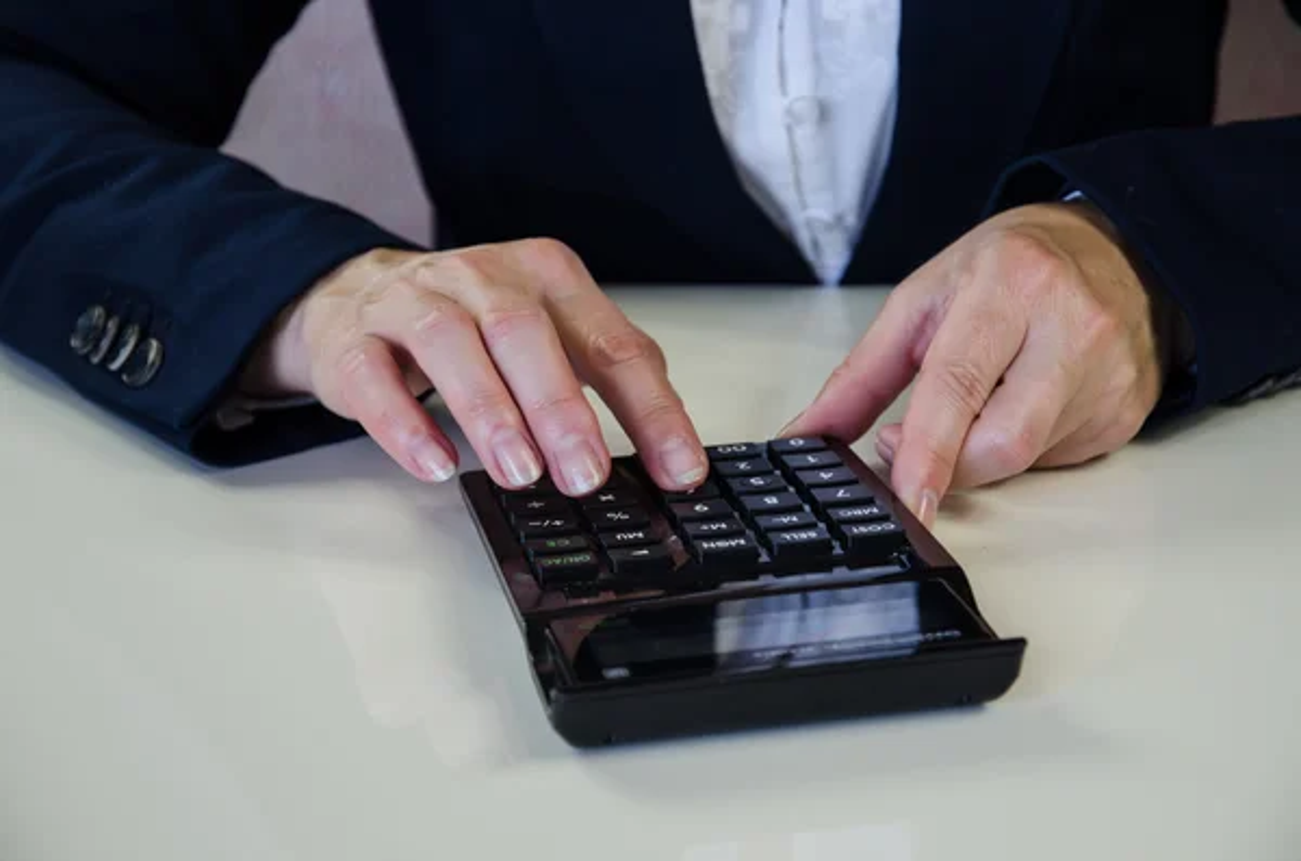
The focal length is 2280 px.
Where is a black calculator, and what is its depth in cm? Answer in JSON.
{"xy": [738, 599], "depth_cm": 52.0}
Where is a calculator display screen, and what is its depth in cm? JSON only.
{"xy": [770, 632], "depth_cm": 50.5}
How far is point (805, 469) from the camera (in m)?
0.584
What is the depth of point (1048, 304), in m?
0.632
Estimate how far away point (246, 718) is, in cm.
50.1
